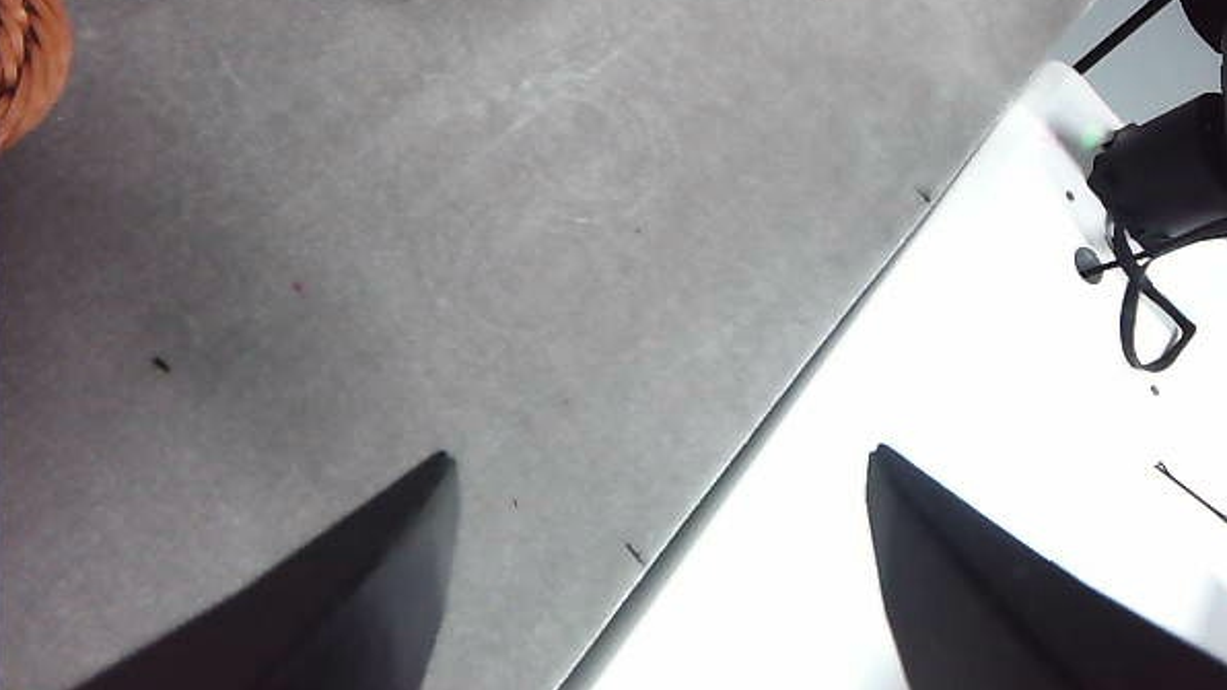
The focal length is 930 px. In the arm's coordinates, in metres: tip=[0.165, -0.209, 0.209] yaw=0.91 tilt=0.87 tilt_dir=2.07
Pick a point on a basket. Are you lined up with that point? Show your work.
Basket: pixel (29, 23)
Where the gripper would land if it went straight down: (402, 587)
Error right in the picture ≈ -0.113 m
Error up in the picture ≈ 0.117 m
Picture right, in the arm's axes = (cos(yaw), sin(yaw)) = (cos(0.91), sin(0.91)) = (0.614, 0.790)
Picture up, in the arm's axes = (-sin(yaw), cos(yaw)) = (-0.790, 0.614)
Move = error right · picture right + error up · picture up = -0.113 · (0.614, 0.790) + 0.117 · (-0.790, 0.614) = (-0.162, -0.017) m
Goal = tip + move = (0.165, -0.209) + (-0.162, -0.017) = (0.003, -0.226) m
Distance to move = √((-0.162)² + (-0.017)²) = 0.163 m
Lined up (within 0.02 m)? 0.163 ≥ 0.02, so no
